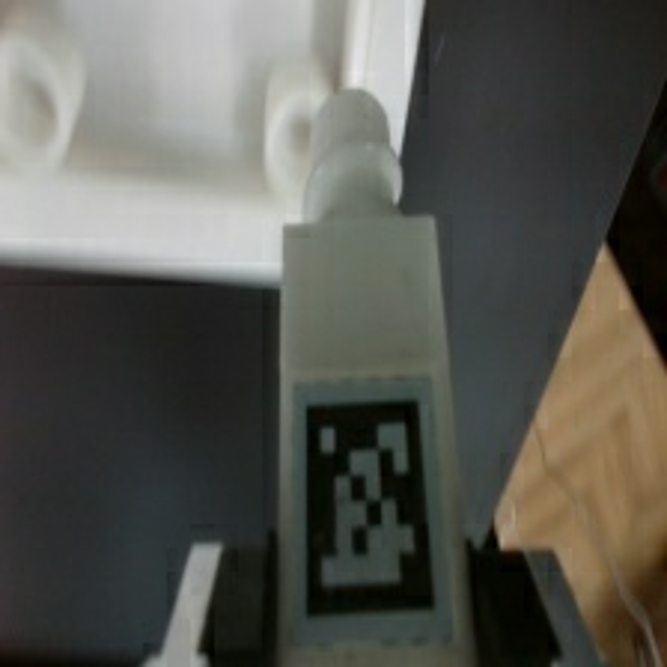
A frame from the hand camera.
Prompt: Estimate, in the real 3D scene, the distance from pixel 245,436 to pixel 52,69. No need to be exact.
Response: 174 mm

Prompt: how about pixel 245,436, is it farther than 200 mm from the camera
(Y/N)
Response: Y

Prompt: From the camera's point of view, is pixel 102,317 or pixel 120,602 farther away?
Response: pixel 120,602

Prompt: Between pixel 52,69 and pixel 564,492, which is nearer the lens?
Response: pixel 52,69

